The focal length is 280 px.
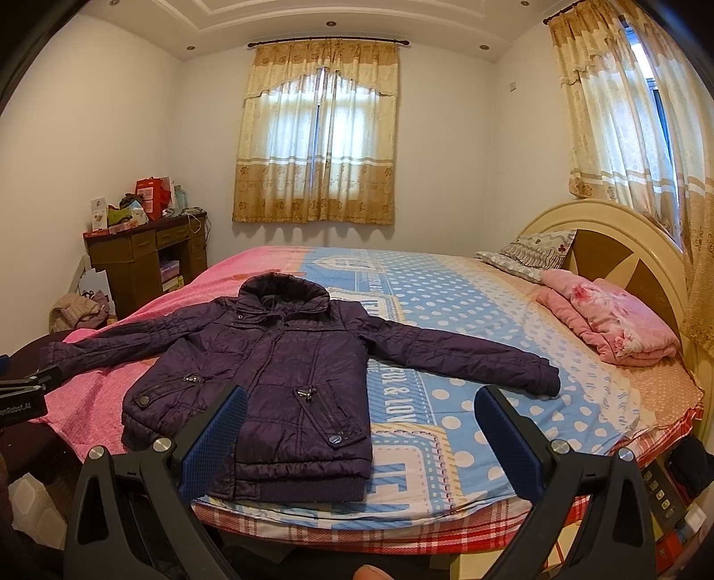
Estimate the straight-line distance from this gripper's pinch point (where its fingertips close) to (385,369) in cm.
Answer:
37.5

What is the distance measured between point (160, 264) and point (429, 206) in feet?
7.77

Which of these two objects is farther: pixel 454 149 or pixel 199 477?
pixel 454 149

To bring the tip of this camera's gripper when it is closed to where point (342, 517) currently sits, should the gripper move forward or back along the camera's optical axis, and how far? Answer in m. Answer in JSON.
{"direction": "forward", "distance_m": 0.105}

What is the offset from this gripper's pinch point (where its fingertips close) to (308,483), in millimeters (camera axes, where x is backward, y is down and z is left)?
(-126, 167, 59)

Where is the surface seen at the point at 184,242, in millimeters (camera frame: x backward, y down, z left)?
(-1982, -522, 1520)

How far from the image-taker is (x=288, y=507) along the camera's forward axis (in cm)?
23.7

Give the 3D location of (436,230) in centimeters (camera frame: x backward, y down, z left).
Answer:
(-238.4, -66.3, -70.7)

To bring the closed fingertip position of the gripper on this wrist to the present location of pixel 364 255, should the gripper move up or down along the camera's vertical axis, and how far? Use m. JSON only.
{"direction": "up", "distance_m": 0.300}

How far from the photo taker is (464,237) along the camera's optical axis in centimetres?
239.4

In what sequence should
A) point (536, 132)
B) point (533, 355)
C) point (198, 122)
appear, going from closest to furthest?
point (533, 355) → point (536, 132) → point (198, 122)

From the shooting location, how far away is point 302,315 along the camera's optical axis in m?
0.63

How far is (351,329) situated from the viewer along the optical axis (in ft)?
1.89

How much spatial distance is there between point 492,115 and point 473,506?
2.92 meters

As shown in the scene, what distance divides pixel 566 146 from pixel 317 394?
192.3 cm

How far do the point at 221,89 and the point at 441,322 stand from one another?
2861 millimetres

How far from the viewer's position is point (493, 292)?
1.01 meters

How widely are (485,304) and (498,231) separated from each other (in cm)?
159.8

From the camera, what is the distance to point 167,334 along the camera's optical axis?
47.5cm

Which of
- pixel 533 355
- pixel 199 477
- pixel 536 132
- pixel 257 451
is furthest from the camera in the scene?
pixel 536 132

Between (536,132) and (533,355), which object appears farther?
(536,132)

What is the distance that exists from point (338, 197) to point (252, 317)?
6.188 feet

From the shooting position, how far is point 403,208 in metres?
2.32

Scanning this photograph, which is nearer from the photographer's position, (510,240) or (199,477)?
(199,477)

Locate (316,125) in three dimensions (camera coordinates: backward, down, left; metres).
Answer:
(-1.996, -1.549, 0.378)

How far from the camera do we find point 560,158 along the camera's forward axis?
3.988ft

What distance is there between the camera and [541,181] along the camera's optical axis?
4.814ft
